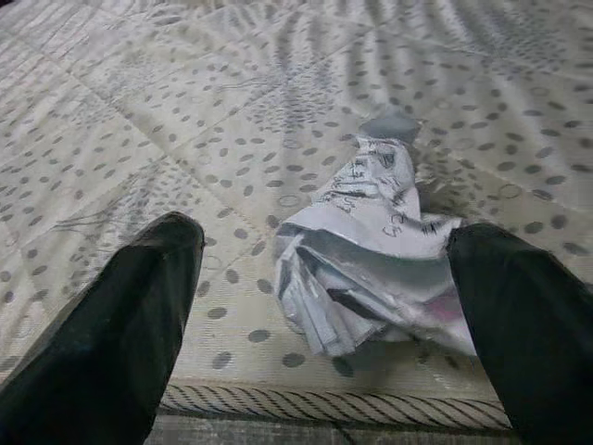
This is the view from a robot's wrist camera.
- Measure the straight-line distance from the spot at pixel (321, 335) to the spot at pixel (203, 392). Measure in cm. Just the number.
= 5.3
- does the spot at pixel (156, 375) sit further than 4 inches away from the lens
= No.
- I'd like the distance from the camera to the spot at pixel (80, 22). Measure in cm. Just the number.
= 44.4
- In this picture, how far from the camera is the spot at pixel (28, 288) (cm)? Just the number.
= 18.3
